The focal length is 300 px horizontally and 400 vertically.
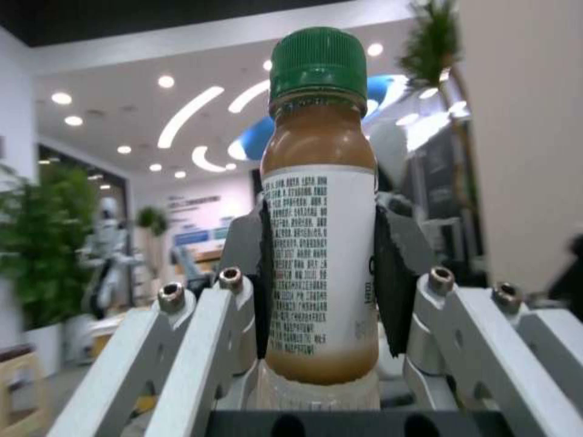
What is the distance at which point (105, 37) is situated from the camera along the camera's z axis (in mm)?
3566

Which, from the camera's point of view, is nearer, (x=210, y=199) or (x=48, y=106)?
(x=48, y=106)

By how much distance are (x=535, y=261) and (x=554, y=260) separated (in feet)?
0.338

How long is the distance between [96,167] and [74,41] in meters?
2.187

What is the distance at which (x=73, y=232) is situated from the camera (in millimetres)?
3023

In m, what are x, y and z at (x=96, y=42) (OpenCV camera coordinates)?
(-2.369, -1.608, 3.560)

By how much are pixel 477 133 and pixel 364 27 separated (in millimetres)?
2322

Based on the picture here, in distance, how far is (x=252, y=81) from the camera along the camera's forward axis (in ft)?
13.689

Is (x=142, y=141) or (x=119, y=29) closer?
(x=119, y=29)

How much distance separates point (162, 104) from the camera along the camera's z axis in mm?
4336

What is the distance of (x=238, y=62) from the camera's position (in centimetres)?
381.8

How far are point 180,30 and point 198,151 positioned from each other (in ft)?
7.353

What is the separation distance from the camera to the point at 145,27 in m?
3.498

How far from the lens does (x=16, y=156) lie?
3.203 metres

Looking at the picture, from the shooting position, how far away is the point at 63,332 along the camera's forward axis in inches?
121.81

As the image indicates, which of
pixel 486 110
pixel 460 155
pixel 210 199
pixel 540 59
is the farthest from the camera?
pixel 210 199

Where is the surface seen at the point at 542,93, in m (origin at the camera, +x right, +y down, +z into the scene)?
(1.070, -0.396, 1.239)

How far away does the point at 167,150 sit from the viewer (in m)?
5.460

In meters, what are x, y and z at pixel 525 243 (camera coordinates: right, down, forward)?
(1.143, 0.095, 1.421)

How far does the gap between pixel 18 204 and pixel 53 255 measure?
44.9 centimetres

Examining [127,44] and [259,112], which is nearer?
[127,44]

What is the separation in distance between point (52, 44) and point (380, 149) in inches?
170.08

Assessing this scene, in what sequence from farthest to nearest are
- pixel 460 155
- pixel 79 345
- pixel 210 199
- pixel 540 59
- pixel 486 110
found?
1. pixel 210 199
2. pixel 79 345
3. pixel 460 155
4. pixel 486 110
5. pixel 540 59
